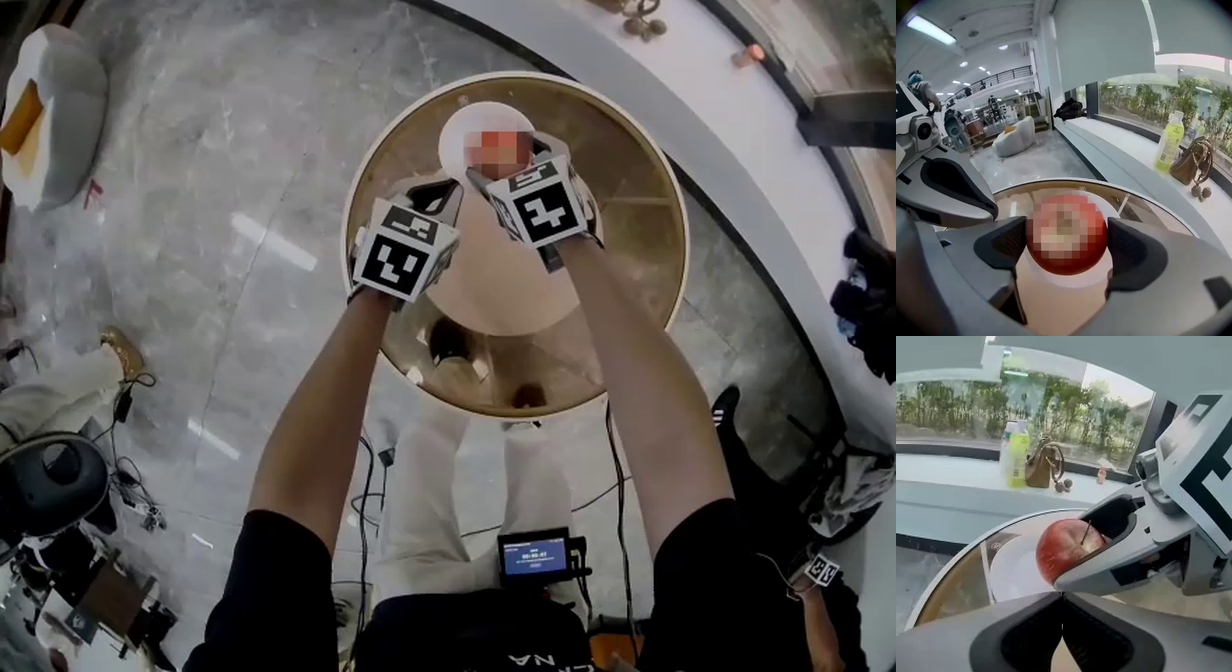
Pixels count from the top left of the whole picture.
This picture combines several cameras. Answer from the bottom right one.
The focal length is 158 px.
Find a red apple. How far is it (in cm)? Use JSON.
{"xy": [1064, 550], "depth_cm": 15.0}
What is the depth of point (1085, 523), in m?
0.179
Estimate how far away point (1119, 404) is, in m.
0.744
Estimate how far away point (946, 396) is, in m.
0.598
